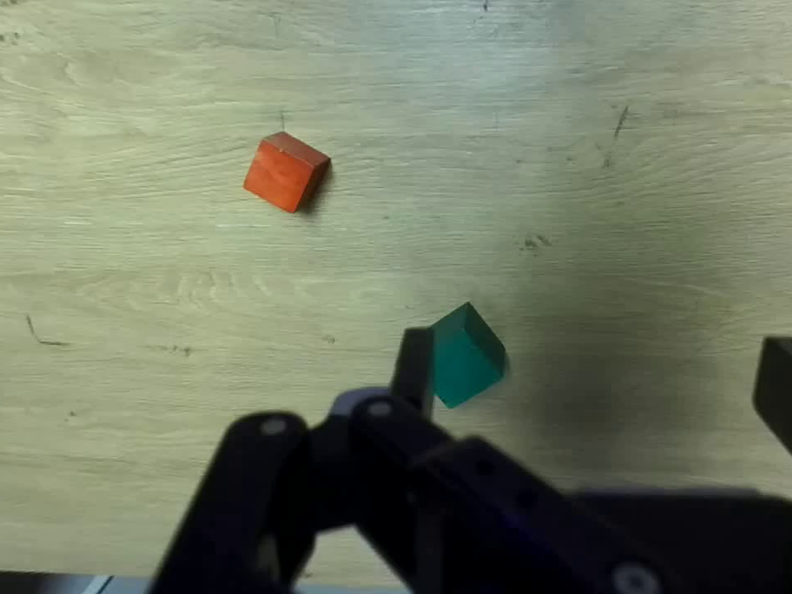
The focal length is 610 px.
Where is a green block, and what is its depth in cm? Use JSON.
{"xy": [468, 347], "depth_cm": 43.0}
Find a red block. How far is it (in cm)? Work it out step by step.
Location: (288, 167)
Edge pixels: (269, 201), (301, 141)
Span in pixels = sqrt((301 - 269)^2 + (201 - 141)^2) = 68 px
Real span ≈ 4.8 cm
Depth = focal length * real span / span in pixels = 610 * 4.8 / 68 = 43.1 cm
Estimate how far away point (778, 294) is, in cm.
46.1
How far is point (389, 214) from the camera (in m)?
0.451
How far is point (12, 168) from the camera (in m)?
0.452
